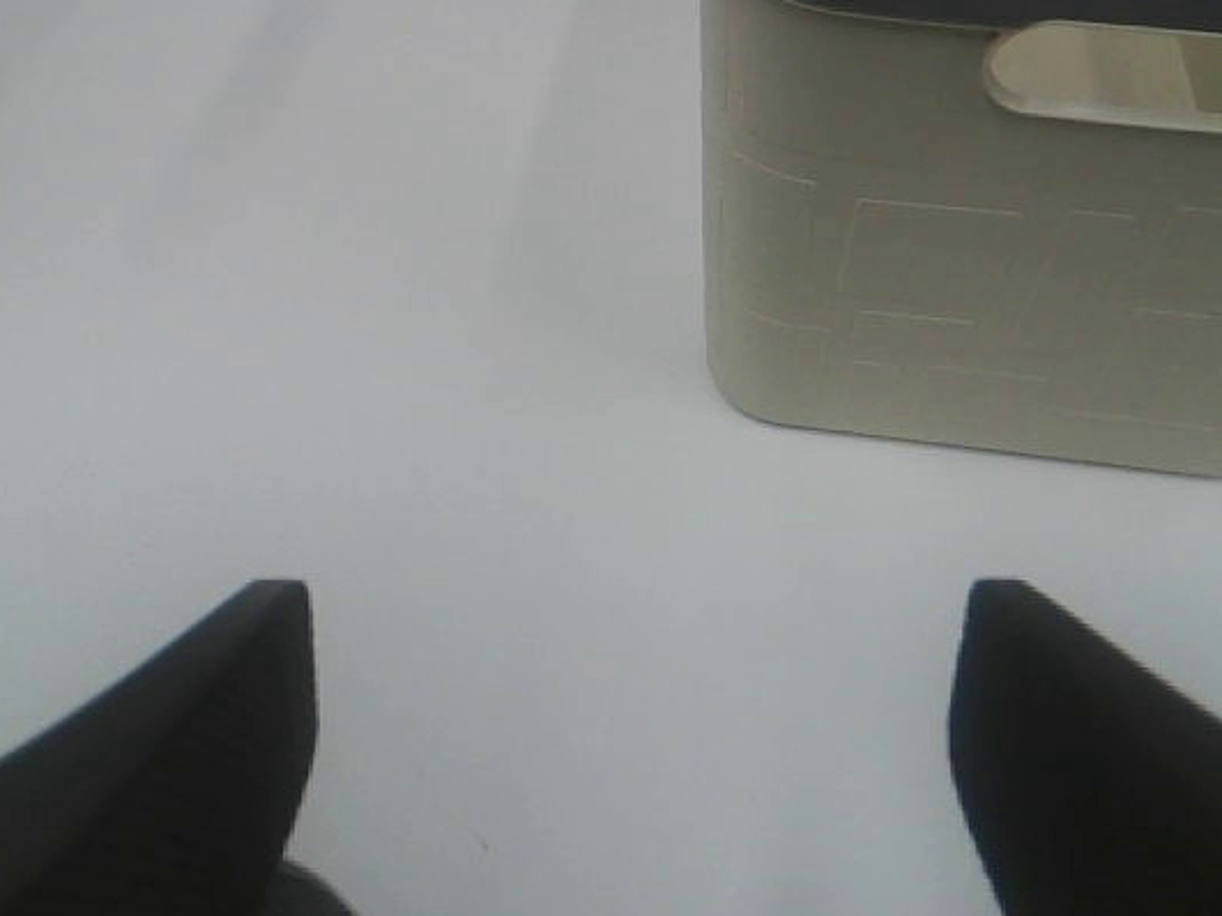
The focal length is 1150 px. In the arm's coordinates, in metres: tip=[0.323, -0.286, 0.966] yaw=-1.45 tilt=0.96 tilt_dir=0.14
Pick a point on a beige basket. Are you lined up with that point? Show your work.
Beige basket: at (1002, 291)
Going straight down, the gripper lands: below the picture
Error right in the picture ≈ 0.112 m
Error up in the picture ≈ 0.170 m
Picture right, in the arm's axes = (cos(yaw), sin(yaw)) = (cos(-1.45), sin(-1.45)) = (0.121, -0.993)
Picture up, in the arm's axes = (-sin(yaw), cos(yaw)) = (0.993, 0.121)
Move = error right × picture right + error up × picture up = 0.112 × (0.121, -0.993) + 0.170 × (0.993, 0.121) = (0.182, -0.091) m
Goal = tip + move = (0.323, -0.286) + (0.182, -0.091) = (0.505, -0.377) m
Distance to move = √(0.182² + (-0.091)²) = 0.203 m
Lined up (within 0.02 m)? 0.203 ≥ 0.02, so no
